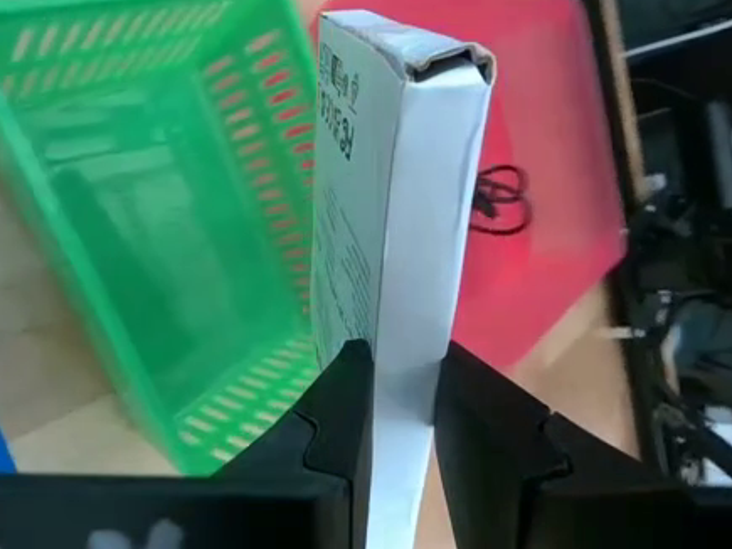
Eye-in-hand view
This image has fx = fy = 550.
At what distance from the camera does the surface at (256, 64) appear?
I'd estimate 20.2 centimetres.

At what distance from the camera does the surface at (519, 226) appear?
I'd estimate 43.4 centimetres.

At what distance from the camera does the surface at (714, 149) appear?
I'd estimate 79.8 centimetres.

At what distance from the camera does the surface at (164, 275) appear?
I'd estimate 20.2 centimetres.

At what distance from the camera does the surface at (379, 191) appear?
I'd estimate 8.7 centimetres.

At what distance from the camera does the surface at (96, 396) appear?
I'd estimate 18.4 centimetres.

